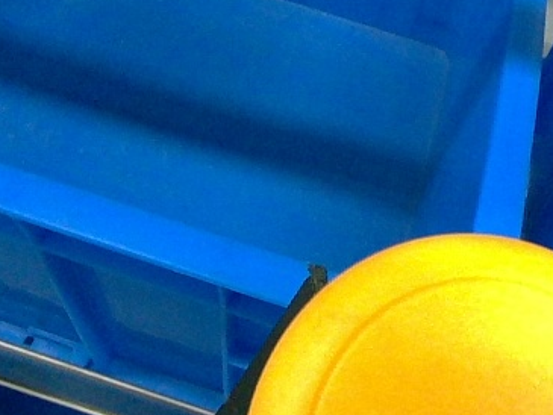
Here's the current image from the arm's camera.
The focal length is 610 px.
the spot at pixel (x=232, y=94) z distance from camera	0.428 m
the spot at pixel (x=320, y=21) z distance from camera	0.464 m
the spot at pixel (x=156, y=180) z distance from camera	0.389 m
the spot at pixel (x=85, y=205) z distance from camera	0.182 m
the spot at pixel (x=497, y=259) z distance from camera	0.074 m
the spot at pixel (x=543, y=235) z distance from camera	0.307 m
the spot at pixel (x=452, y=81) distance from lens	0.404 m
